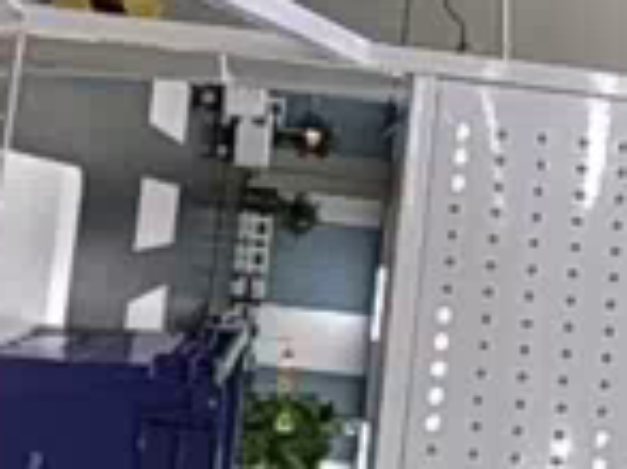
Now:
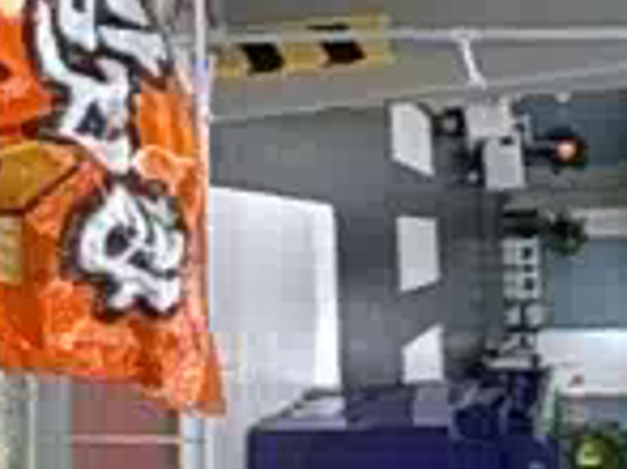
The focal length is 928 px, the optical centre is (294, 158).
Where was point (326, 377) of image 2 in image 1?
[53, 317]
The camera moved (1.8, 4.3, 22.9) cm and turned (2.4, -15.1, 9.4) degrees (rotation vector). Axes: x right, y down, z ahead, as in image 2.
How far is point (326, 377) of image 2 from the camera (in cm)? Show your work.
Same point in image 1: (53, 317)
Lens distortion: small
Corrected for the turn = (53, 317) rotated by (-2.4, 15.1, -9.4) degrees = (332, 369)
Disparity in y = 369 - 377 = -8 px, too small to triangulate
Depth ≈ 123.5 cm
